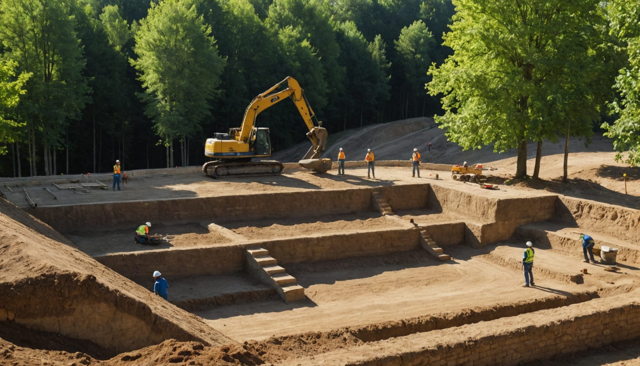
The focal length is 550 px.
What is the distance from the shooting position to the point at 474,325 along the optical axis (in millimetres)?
12422

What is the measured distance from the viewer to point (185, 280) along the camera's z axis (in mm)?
17766

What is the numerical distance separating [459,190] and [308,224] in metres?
7.19

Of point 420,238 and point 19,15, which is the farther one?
point 19,15

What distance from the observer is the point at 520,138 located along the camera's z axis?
26.4 metres

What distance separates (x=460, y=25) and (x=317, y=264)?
14760 mm

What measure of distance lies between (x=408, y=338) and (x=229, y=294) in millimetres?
6931

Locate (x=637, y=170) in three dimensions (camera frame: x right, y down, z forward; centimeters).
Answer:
(1734, -67, 2983)

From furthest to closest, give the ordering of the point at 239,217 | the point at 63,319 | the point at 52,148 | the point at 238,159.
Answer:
the point at 52,148 → the point at 238,159 → the point at 239,217 → the point at 63,319

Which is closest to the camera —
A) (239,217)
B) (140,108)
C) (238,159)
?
(239,217)

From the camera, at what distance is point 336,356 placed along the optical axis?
10172 millimetres

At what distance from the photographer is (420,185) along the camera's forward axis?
26.1 metres

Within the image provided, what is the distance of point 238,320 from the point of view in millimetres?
15070

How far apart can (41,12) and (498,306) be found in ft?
100

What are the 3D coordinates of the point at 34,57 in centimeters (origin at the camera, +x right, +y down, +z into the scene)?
(-1733, -758, 3312)

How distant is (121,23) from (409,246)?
39184 millimetres

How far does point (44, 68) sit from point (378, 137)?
30.4m

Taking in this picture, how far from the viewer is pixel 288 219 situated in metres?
23.1

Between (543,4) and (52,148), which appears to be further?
(52,148)

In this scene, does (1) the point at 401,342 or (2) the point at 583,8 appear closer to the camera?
(1) the point at 401,342

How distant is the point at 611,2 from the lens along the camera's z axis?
20297 millimetres

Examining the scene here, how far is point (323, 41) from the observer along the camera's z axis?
59156 millimetres

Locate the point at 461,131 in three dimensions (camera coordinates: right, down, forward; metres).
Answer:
(7.01, -2.54, 27.00)
